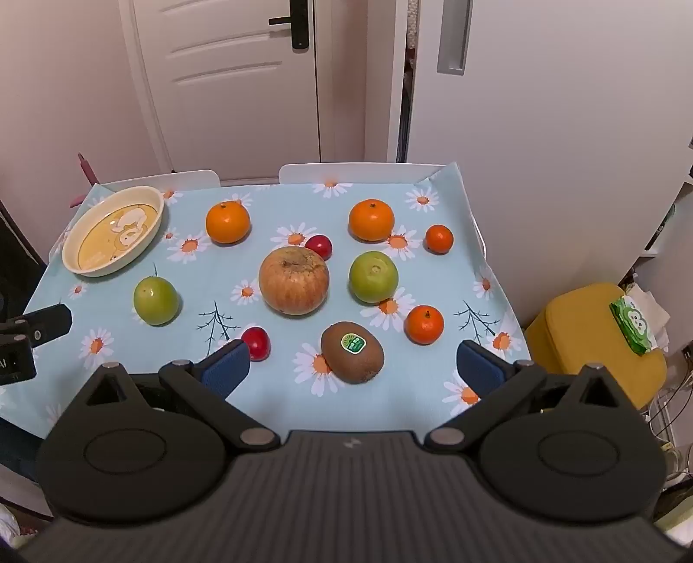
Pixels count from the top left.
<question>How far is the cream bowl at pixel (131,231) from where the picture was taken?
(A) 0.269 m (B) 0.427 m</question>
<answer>B</answer>
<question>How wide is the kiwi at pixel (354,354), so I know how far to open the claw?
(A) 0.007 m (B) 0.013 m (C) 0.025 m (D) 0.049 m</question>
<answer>D</answer>
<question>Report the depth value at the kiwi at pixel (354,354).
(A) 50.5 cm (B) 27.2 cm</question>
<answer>B</answer>
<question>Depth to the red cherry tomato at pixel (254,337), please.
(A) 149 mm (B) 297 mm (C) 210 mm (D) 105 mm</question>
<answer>B</answer>
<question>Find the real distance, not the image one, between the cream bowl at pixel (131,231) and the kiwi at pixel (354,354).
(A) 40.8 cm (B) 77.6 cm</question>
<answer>A</answer>
